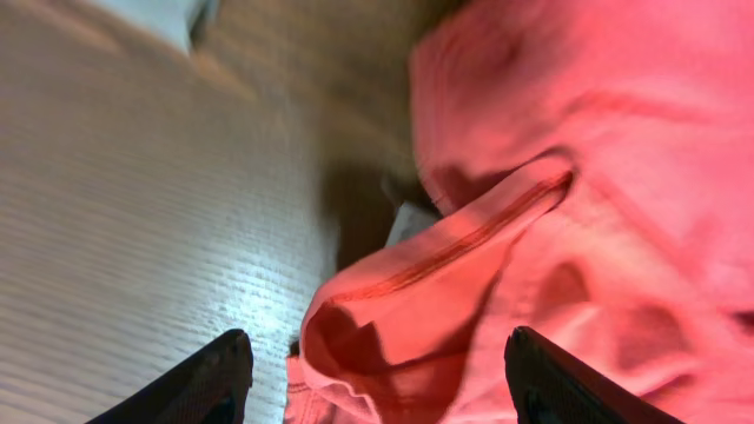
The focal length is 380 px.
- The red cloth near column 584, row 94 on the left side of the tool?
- no
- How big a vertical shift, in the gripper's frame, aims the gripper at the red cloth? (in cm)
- Relative to where the jaws point in the wrist view, the red cloth is 4.4 cm up.
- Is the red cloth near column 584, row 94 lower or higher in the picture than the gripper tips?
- The red cloth near column 584, row 94 is higher in the picture.
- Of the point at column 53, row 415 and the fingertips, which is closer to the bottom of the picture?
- The point at column 53, row 415 is nearer the bottom of the picture than the fingertips.
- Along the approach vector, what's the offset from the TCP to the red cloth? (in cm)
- The gripper's remaining advance to be level with the red cloth is 11.0 cm.
